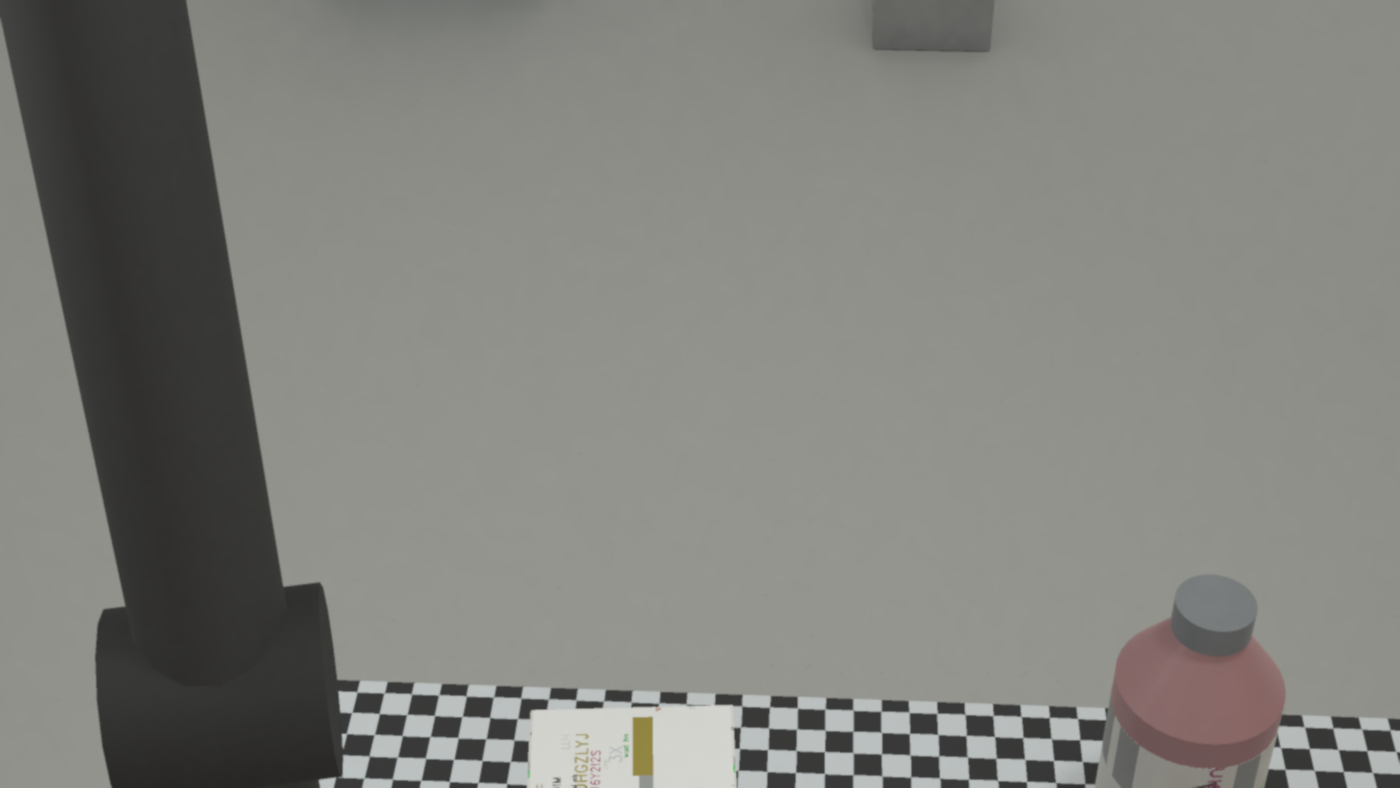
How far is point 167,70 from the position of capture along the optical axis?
55.9 cm

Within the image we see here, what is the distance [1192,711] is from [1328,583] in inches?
47.73

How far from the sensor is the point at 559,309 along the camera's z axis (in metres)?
2.248

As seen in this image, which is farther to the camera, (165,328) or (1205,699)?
(1205,699)

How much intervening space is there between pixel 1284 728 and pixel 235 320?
51.2 centimetres

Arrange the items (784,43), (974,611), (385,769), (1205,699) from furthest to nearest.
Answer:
(784,43), (974,611), (385,769), (1205,699)

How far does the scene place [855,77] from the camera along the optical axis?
8.613 ft

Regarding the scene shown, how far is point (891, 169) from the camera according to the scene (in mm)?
2458

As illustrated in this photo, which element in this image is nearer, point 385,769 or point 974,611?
point 385,769

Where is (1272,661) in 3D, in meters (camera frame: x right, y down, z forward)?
(0.219, 0.102, 0.789)

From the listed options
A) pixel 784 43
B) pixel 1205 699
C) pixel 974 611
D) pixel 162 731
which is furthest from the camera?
pixel 784 43

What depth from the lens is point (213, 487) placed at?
2.022 feet

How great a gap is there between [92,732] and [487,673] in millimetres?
342

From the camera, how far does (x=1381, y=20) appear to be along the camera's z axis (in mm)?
2727

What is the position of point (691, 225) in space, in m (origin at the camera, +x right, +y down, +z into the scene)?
(-0.010, -0.194, 2.371)

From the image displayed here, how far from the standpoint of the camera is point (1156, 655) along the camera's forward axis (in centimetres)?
77.5

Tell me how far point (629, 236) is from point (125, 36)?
1811mm

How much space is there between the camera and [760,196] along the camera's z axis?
7.926 ft

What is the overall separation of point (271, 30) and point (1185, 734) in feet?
7.188

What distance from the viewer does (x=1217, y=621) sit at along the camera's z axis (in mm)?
755

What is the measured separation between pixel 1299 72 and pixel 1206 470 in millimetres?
810

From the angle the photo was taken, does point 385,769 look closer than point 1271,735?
No

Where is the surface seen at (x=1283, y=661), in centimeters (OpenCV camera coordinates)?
(51.8, 23.8, 183.2)
